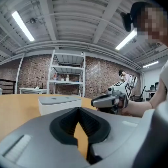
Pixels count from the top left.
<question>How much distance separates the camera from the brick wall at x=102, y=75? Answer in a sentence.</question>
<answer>The depth of the brick wall at x=102, y=75 is 227.6 cm.</answer>
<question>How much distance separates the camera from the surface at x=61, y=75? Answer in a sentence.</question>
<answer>The depth of the surface at x=61, y=75 is 176.3 cm.</answer>
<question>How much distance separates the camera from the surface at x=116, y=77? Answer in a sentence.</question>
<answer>The depth of the surface at x=116, y=77 is 252.6 cm.</answer>
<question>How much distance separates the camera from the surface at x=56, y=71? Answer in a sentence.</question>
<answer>The depth of the surface at x=56, y=71 is 161.0 cm.</answer>
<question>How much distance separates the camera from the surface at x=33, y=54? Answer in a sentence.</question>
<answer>The depth of the surface at x=33, y=54 is 146.0 cm.</answer>
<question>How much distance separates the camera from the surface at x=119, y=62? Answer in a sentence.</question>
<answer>The depth of the surface at x=119, y=62 is 274.2 cm.</answer>
